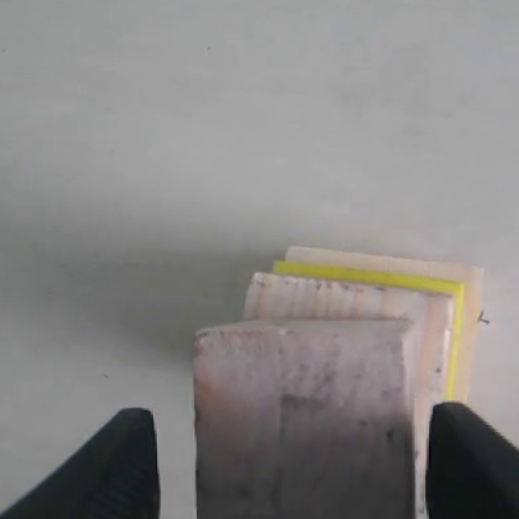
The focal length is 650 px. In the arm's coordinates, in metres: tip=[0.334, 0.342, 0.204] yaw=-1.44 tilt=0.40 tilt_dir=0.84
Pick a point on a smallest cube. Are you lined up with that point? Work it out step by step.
Smallest cube: at (305, 437)
Spot straight below the gripper: (293, 456)
Gap right in the picture: about 0.003 m
Gap up in the picture: about 0.004 m
Picture right, in the arm's axes = (cos(yaw), sin(yaw)) = (cos(-1.44), sin(-1.44)) = (0.130, -0.991)
Picture up, in the arm's axes = (-sin(yaw), cos(yaw)) = (0.991, 0.130)
Move = gap right * picture right + gap up * picture up = 0.003 * (0.130, -0.991) + 0.004 * (0.991, 0.130) = (0.004, -0.002) m
Goal = tip + move = (0.334, 0.342) + (0.004, -0.002) = (0.338, 0.340) m
Length of the move = sqrt(0.004^2 + (-0.002)^2) = 0.004 m
Lined up (within 0.02 m)? 0.004 < 0.02, so yes
